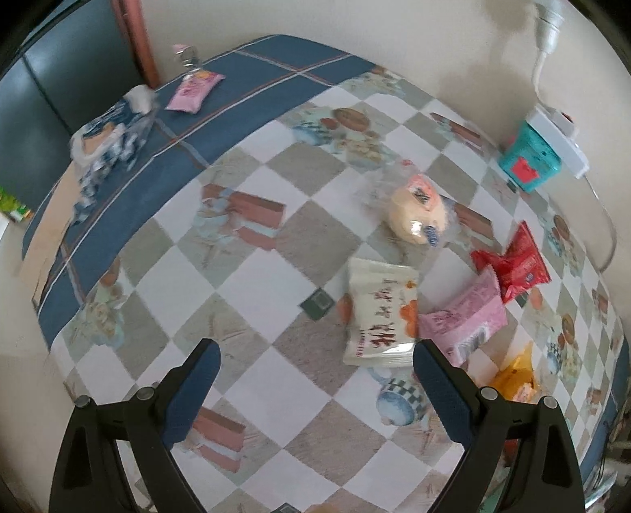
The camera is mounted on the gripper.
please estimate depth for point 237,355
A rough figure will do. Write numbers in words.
seven inches
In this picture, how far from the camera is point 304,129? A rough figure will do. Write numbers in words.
eleven inches
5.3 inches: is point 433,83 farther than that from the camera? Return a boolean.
true
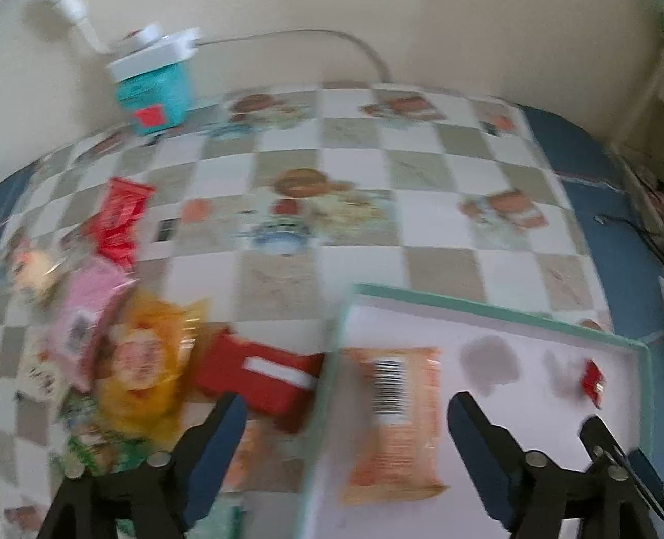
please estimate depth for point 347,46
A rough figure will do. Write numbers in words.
thirteen inches
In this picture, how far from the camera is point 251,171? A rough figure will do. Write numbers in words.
twelve inches
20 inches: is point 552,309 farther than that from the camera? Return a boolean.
false
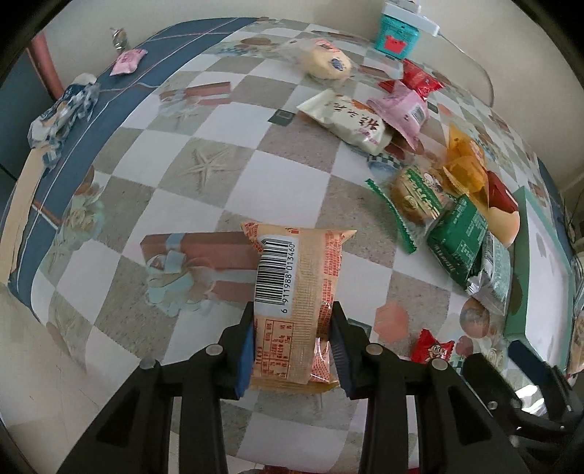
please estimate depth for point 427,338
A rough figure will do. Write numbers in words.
five inches
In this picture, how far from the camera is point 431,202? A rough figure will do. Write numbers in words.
six inches
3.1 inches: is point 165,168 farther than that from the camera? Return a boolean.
true
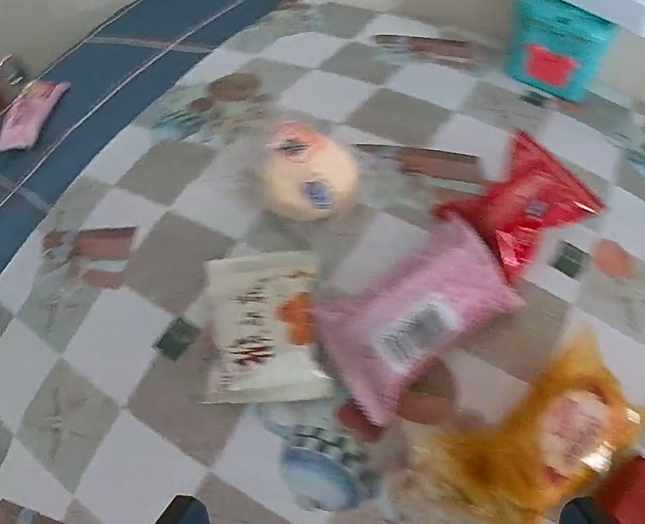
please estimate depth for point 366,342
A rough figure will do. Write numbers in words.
eight inches
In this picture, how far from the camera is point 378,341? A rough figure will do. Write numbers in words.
eight inches
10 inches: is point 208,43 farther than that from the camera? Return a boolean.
true
